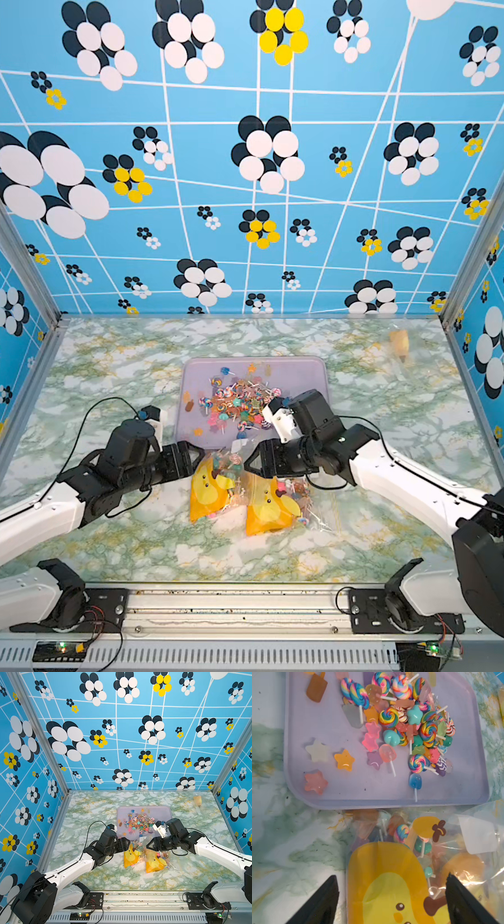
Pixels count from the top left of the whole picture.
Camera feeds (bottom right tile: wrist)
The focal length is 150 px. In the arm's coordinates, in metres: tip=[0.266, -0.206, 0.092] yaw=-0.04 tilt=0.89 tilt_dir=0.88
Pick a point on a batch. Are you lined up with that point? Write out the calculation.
Batch: pixel (400, 832)
Going straight down, the gripper lands at: (352, 865)
Gap right in the image ≈ 0.047 m
Gap up in the image ≈ 0.029 m
Image right, in the arm's axes = (cos(yaw), sin(yaw)) = (cos(-0.04), sin(-0.04)) = (0.999, -0.040)
Image up, in the arm's axes = (-sin(yaw), cos(yaw)) = (0.040, 0.999)
Move = gap right × image right + gap up × image up = 0.047 × (0.999, -0.040) + 0.029 × (0.040, 0.999) = (0.048, 0.027) m
Goal = tip + move = (0.266, -0.206) + (0.048, 0.027) = (0.314, -0.179) m
Distance to move = √(0.048² + 0.027²) = 0.055 m
Lined up (within 0.02 m)? 0.055 ≥ 0.02, so no
